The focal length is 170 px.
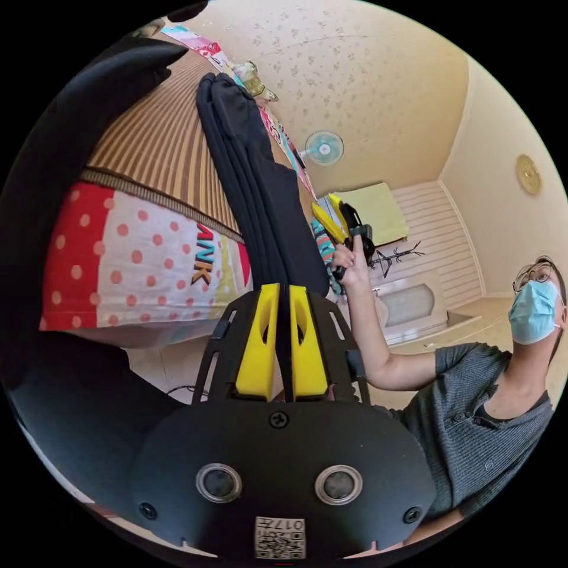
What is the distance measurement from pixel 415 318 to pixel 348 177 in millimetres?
2316

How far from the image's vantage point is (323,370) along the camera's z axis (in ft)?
0.223

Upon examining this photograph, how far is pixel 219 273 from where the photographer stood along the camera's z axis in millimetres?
175

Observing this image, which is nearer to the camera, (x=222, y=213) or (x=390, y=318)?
(x=222, y=213)

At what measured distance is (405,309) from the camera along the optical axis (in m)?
2.166

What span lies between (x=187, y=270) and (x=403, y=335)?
2876mm

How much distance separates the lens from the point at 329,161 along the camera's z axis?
131.5 centimetres

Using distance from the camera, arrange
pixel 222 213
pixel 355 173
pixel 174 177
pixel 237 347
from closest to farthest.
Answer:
pixel 237 347
pixel 174 177
pixel 222 213
pixel 355 173

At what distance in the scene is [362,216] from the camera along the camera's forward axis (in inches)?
83.24

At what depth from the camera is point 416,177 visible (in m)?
1.849

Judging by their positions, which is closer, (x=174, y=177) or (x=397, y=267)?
(x=174, y=177)

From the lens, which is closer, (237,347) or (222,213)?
(237,347)

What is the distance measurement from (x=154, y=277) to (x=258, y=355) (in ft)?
0.357

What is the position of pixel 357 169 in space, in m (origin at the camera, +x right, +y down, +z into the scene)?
(0.963, -1.626, 1.789)

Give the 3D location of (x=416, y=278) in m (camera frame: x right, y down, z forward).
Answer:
(1.999, -0.167, 2.098)

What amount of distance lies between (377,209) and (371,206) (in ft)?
0.339

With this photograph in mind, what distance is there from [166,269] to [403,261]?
2815 mm

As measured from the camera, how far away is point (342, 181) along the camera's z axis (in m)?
2.022

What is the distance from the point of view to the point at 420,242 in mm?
2058

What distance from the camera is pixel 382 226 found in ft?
6.753

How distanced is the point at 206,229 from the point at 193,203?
3.2 cm

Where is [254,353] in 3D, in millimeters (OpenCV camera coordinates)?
(-15, 30, 74)

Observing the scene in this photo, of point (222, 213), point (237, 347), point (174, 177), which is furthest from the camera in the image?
point (222, 213)
